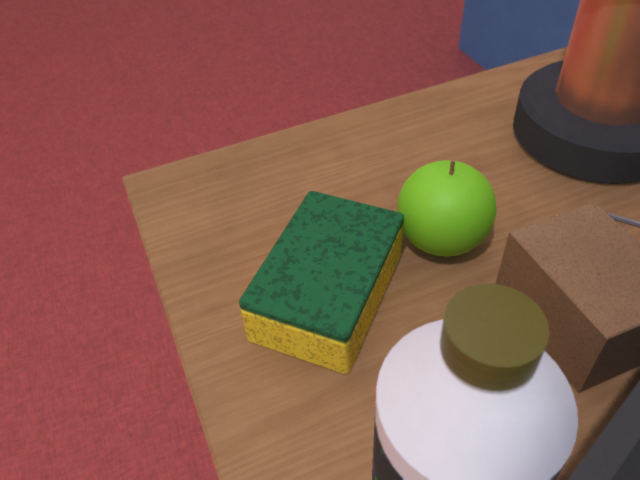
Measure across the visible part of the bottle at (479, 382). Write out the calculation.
Actual span ≈ 6.4 cm
Edge pixels: (377, 382), (567, 382)
Apparent span = 567 - 377 = 190 px
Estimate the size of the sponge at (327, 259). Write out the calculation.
Actual span ≈ 10.2 cm
Edge pixels: (286, 353), (353, 201)
Apparent span = √((353 - 286)² + (353 - 201)²) = 166 px
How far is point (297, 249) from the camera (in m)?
0.344
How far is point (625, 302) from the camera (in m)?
0.291
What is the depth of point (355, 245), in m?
0.344
